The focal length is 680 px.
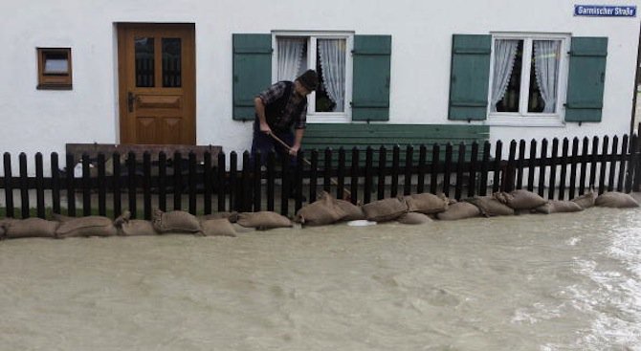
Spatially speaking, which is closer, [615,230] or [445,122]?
[615,230]

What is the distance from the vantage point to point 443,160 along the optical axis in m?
9.25

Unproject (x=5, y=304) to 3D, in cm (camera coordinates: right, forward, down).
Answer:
(-220, 473, 90)

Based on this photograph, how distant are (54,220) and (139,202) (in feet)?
4.69

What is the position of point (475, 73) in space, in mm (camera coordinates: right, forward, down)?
(2182, 9547, -1446)

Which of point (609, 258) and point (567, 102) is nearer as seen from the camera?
point (609, 258)

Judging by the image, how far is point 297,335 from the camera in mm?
4234

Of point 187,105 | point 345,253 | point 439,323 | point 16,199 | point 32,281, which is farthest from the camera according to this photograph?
point 187,105

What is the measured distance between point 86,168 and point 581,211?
227 inches

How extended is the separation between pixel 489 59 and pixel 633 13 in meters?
2.10

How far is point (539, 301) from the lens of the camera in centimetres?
490

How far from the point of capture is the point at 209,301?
4848mm

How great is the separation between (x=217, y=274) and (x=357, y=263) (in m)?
1.22

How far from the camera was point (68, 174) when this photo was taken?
7086mm

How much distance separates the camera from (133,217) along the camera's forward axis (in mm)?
7250

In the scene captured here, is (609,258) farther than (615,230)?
No

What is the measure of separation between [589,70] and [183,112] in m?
5.82

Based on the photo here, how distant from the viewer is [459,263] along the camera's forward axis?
5.91 metres

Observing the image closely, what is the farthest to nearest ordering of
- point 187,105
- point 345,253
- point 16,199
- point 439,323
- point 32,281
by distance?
1. point 187,105
2. point 16,199
3. point 345,253
4. point 32,281
5. point 439,323

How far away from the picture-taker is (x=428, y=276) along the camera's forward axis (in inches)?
217

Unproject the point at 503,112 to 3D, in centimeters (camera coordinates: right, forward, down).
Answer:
(270, 998, -93)

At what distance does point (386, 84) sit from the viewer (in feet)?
31.1

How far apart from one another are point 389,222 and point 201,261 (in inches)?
96.3
